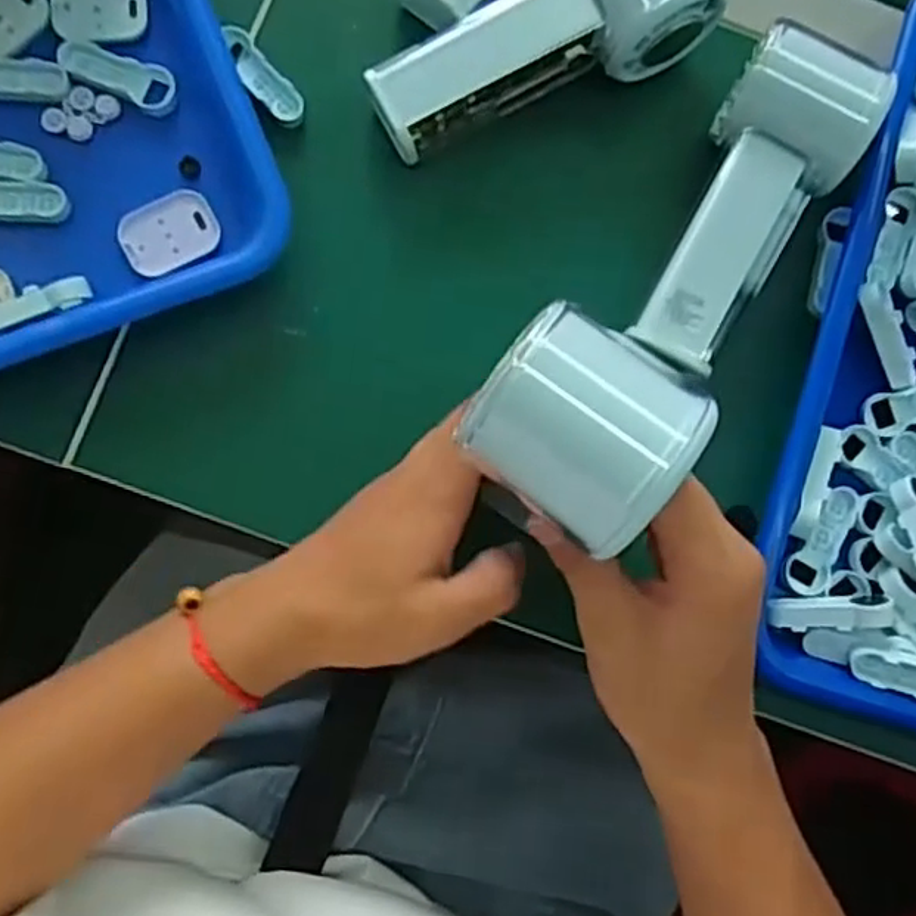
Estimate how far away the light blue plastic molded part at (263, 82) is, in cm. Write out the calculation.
Edges: (221, 29), (302, 122)
True span ≈ 5.5 cm
Span in pixels = √((302 − 221)² + (122 − 29)²) = 123 px
Focal length ≈ 900 px
Distance = focal length × true span ÷ span in pixels = 900 × 5.5 ÷ 123 = 40.2 cm
